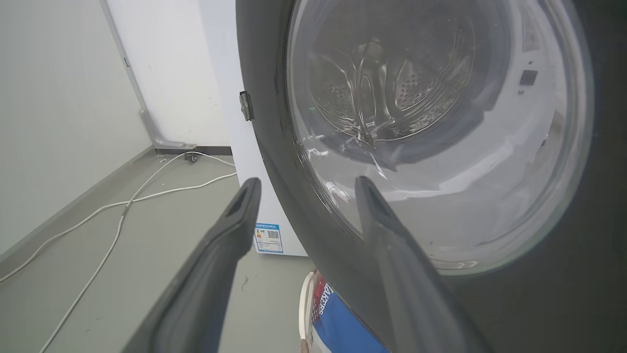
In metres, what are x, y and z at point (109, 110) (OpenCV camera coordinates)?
(-0.797, -0.236, 0.933)

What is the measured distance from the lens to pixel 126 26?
907mm

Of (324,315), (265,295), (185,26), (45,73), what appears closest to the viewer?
(324,315)

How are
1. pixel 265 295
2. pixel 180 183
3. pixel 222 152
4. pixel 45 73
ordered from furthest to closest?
pixel 222 152, pixel 180 183, pixel 45 73, pixel 265 295

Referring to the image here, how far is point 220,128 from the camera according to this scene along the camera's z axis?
1105mm

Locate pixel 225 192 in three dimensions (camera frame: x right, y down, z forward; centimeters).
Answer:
(-33.6, 9.0, 94.6)

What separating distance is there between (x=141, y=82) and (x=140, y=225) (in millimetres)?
630

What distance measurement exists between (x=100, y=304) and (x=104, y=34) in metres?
0.937

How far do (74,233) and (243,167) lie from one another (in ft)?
2.529

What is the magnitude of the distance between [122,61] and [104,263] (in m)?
0.790

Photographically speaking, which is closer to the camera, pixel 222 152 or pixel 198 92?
pixel 198 92

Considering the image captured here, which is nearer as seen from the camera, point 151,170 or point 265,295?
point 265,295

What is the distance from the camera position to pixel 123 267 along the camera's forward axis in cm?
67.4

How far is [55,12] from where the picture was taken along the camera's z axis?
2.309ft

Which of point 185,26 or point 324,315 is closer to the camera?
point 324,315

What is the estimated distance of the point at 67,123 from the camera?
0.779 m

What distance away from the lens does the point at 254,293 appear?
0.590m

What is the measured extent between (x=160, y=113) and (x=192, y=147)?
20.7 centimetres

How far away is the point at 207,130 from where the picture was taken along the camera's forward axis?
1131 mm

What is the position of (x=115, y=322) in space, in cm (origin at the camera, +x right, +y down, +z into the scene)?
(-46.0, 36.1, 54.3)

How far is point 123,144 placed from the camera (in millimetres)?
1006

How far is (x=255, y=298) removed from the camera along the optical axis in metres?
0.579

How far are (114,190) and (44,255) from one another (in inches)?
12.98
